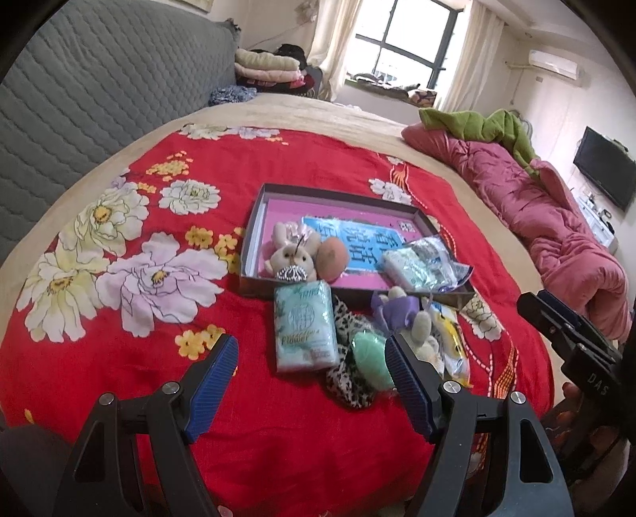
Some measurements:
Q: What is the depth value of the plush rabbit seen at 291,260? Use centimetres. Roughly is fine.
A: Approximately 26 cm.
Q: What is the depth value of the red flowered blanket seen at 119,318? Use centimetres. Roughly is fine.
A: Approximately 19 cm.
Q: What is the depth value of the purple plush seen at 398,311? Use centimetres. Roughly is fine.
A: Approximately 23 cm.
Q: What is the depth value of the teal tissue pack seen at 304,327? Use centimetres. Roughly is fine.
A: Approximately 21 cm.
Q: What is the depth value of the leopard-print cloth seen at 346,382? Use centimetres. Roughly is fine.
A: Approximately 20 cm.
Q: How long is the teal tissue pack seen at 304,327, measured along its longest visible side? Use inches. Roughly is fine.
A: Approximately 3 in.
